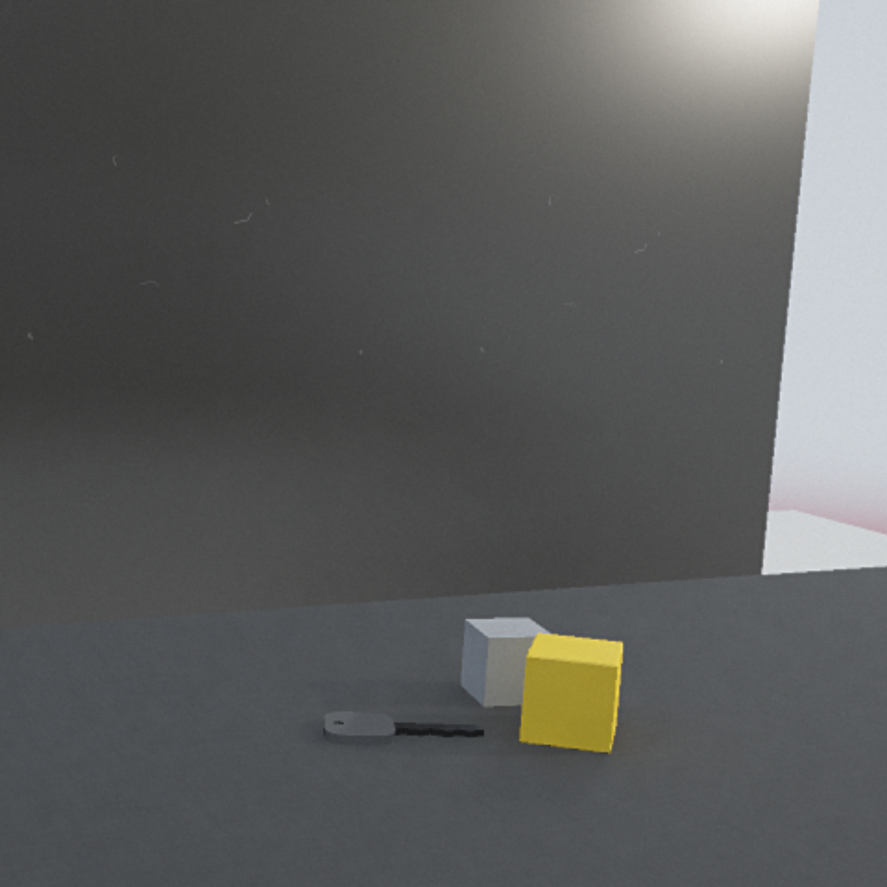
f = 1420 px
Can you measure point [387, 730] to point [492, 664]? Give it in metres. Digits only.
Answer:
0.059
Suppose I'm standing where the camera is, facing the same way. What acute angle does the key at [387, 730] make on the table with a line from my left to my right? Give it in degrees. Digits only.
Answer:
6
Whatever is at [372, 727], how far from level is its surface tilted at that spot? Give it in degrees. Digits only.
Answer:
1
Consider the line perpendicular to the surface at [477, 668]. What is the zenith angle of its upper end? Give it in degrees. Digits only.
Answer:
90
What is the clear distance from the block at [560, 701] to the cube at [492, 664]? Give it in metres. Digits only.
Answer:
0.011
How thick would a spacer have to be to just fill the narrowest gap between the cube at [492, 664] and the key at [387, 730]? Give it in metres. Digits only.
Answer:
0.030
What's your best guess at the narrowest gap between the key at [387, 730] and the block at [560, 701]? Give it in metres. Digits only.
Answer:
0.013
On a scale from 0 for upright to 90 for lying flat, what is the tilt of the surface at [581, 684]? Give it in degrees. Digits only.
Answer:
0
